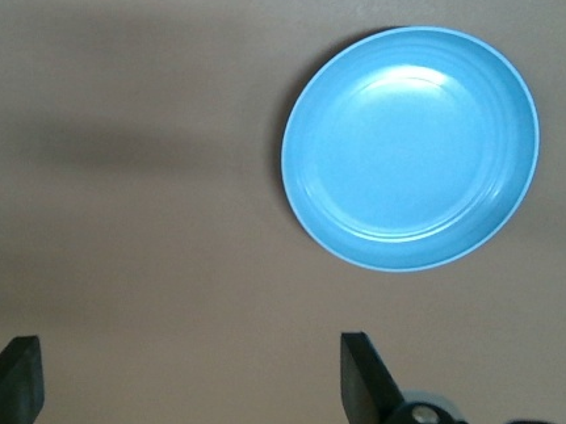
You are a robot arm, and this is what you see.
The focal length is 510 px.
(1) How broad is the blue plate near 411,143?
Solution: 196 millimeters.
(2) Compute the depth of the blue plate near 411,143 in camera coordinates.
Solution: 409 millimeters.
